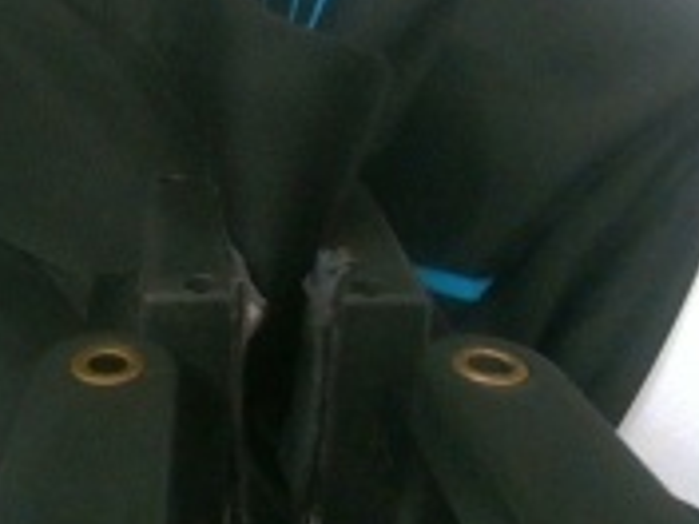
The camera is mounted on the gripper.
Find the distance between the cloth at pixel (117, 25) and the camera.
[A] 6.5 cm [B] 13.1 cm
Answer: B
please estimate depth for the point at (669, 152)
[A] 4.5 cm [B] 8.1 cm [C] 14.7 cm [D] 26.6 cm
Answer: C
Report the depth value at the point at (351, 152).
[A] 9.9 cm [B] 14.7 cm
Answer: A
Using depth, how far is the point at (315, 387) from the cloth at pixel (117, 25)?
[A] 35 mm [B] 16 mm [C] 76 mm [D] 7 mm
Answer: C
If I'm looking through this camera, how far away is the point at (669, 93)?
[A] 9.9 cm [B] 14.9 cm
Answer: B
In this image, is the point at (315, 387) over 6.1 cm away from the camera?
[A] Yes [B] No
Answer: A
